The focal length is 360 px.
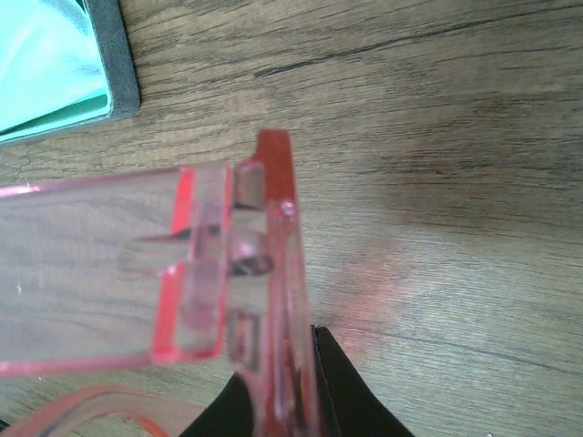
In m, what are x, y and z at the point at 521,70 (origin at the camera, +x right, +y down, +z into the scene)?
(0.063, -0.040, 0.096)

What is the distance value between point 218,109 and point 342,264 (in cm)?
8.0

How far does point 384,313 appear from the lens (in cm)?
13.6

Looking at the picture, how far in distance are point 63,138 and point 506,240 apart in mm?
222

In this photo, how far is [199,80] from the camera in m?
0.146

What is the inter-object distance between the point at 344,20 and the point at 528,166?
0.071 m

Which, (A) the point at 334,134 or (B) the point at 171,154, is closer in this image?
(A) the point at 334,134

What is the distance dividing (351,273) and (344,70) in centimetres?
7.4

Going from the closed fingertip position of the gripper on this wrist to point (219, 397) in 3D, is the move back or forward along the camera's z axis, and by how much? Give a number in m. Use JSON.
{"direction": "back", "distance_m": 0.035}

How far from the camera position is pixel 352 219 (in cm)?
13.2

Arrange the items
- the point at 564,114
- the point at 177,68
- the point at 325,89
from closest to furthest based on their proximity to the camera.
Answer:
the point at 564,114, the point at 325,89, the point at 177,68

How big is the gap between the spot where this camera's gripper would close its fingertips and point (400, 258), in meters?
0.054

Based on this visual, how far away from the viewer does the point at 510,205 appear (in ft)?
0.348

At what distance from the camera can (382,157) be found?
0.394 feet

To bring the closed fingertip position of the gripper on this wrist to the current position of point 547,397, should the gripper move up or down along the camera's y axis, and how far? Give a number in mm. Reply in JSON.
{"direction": "down", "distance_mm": 25}

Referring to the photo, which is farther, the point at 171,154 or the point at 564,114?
the point at 171,154

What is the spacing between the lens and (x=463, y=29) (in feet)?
0.326

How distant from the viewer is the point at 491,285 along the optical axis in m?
0.115

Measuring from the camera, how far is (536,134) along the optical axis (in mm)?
98

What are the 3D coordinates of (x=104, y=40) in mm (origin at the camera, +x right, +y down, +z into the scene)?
(-76, -73, 145)

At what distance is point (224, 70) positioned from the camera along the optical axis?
13.9cm

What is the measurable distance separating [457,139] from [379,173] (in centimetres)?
2.6

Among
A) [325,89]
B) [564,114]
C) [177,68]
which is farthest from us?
[177,68]

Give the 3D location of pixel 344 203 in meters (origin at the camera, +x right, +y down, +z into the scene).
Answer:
(0.020, -0.006, 0.131)

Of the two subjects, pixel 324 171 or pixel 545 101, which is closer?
pixel 545 101

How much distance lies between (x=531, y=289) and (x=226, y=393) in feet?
0.328

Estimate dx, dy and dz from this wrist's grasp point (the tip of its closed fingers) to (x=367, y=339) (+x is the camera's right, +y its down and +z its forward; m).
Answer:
(0.030, 0.014, 0.048)
